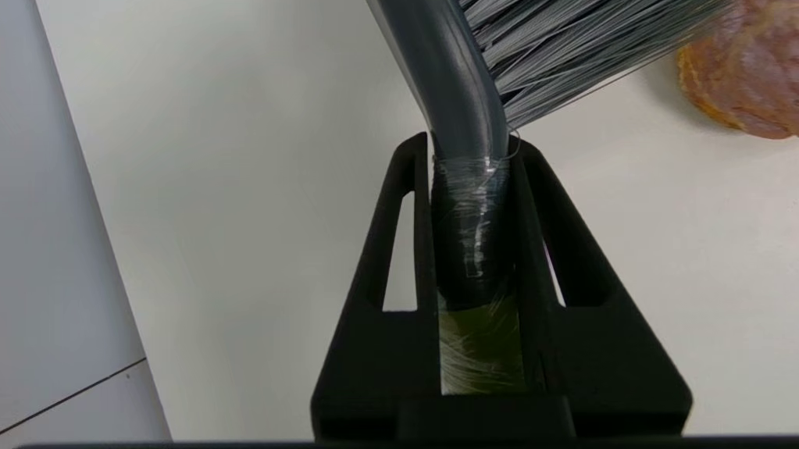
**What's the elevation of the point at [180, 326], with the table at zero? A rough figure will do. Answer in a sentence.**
Its height is 0 cm.

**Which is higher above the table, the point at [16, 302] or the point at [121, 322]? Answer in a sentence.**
The point at [16, 302] is higher.

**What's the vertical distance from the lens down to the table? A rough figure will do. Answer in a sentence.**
The camera is at 24 cm.

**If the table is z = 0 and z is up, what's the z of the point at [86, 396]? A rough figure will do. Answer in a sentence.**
Its height is 2 cm.

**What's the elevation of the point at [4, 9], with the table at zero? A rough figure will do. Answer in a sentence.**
It's 2 cm up.

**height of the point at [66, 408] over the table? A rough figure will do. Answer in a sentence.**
Its height is 3 cm.

